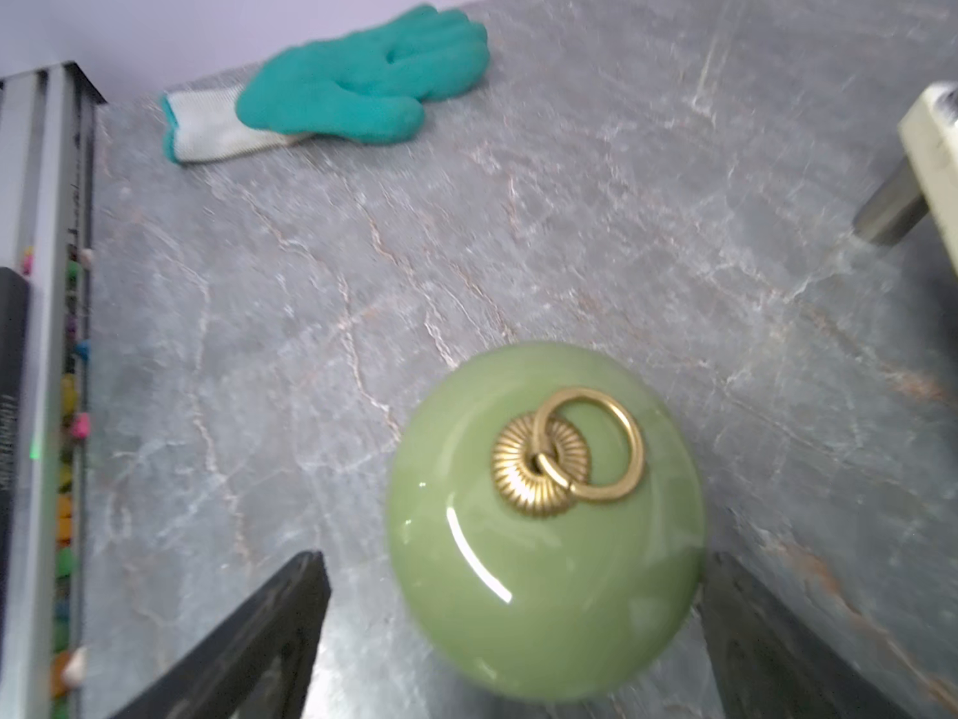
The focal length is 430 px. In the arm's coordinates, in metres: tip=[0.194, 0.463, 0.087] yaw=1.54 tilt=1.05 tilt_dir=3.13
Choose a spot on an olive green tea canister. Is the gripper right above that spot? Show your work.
Olive green tea canister: pixel (549, 523)
Spot straight below the gripper: (510, 581)
Gap right in the image ~ 0.009 m
Gap up in the image ~ 0.008 m
Image right, in the arm's axes = (cos(yaw), sin(yaw)) = (cos(1.54), sin(1.54)) = (0.031, 1.000)
Image up, in the arm's axes = (-sin(yaw), cos(yaw)) = (-1.000, 0.031)
Move = gap right * image right + gap up * image up = 0.009 * (0.031, 1.000) + 0.008 * (-1.000, 0.031) = (-0.008, 0.009) m
New position = tip + move = (0.194, 0.463) + (-0.008, 0.009) = (0.186, 0.472) m
Distance to move = sqrt((-0.008)**2 + 0.009**2) = 0.012 m
Lined up (within 0.02 m)? 0.012 < 0.02, so yes
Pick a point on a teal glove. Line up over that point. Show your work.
Teal glove: pixel (346, 87)
Spot straight below the gripper: (510, 581)
Gap right in the image ~ -0.115 m
Gap up in the image ~ 0.280 m
Image right, in the arm's axes = (cos(yaw), sin(yaw)) = (cos(1.54), sin(1.54)) = (0.031, 1.000)
Image up, in the arm's axes = (-sin(yaw), cos(yaw)) = (-1.000, 0.031)
Move = gap right * image right + gap up * image up = -0.115 * (0.031, 1.000) + 0.280 * (-1.000, 0.031) = (-0.284, -0.106) m
New position = tip + move = (0.194, 0.463) + (-0.284, -0.106) = (-0.090, 0.357) m
Distance to move = sqrt((-0.284)**2 + (-0.106)**2) = 0.303 m
Lined up already (within 0.02 m)? 0.303 >= 0.02, so no
